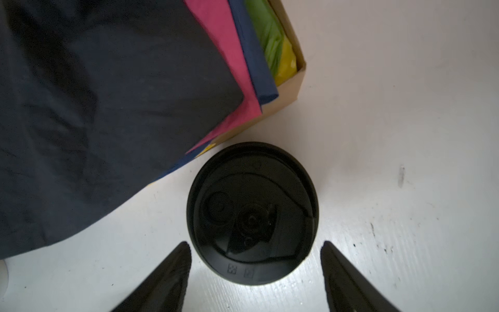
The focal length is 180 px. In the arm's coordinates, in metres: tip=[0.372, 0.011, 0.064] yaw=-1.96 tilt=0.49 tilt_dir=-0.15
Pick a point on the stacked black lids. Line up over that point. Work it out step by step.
Stacked black lids: pixel (252, 213)
Where the gripper would land: (255, 243)
Gap right in the image ≈ -0.001 m
Gap up in the image ≈ 0.017 m
Image right, in the arm's axes = (cos(yaw), sin(yaw)) = (cos(-1.96), sin(-1.96)) = (-0.379, -0.925)
Image up, in the arm's axes = (-sin(yaw), cos(yaw)) = (0.925, -0.379)
Move = gap right × image right + gap up × image up = -0.001 × (-0.379, -0.925) + 0.017 × (0.925, -0.379) = (0.016, -0.006) m
Target = tip + move = (0.372, 0.011) + (0.016, -0.006) = (0.388, 0.005) m
Length of the move = √(0.016² + (-0.006)²) = 0.017 m
Already lined up (within 0.02 m)? 0.017 < 0.02, so yes
